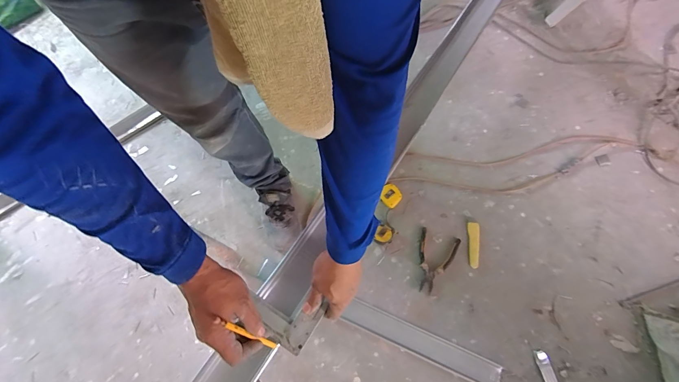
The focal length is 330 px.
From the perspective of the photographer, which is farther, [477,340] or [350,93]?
[477,340]

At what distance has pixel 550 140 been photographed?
109.1cm

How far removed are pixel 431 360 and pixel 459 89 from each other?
0.88 metres

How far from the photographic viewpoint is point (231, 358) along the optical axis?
0.39 m

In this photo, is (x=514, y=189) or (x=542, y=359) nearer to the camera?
(x=542, y=359)

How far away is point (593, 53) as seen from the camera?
1130 mm

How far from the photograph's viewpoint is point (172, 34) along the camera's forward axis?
480 mm

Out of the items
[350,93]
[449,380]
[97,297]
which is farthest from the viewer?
[97,297]

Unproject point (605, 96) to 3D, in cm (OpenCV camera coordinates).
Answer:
(90.2, -32.1, 110.2)

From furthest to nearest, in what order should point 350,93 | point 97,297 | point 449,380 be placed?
point 97,297 → point 449,380 → point 350,93

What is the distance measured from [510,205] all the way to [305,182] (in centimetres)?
66.0

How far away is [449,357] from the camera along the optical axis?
0.90 meters

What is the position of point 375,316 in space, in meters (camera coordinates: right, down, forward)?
(0.104, 0.360, 0.935)

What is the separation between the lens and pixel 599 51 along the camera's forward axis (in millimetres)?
1117

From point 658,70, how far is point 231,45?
1.46 m

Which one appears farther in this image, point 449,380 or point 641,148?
point 641,148

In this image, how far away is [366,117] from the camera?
30.7 cm

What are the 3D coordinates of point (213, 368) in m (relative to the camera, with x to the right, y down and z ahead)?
(-0.194, 0.275, 0.503)

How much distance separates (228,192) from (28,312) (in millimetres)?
675

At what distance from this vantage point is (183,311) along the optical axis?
0.99m

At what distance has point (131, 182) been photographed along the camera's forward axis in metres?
0.34

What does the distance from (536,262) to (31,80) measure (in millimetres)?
1125

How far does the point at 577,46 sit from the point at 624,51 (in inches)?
6.46
